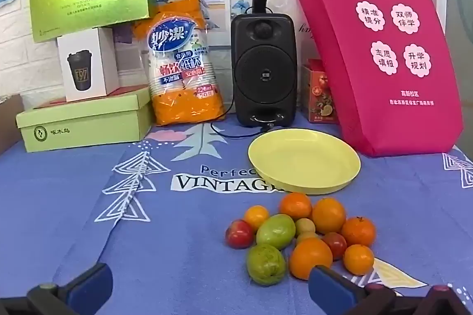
**Question:** What does the green oval fruit at (265, 262) measure across?
**Answer:** Approximately 0.038m.

**Question:** For my depth test, please say which of the green oval fruit at (265, 262) and the yellow plate is the farther object.
**Answer:** The yellow plate.

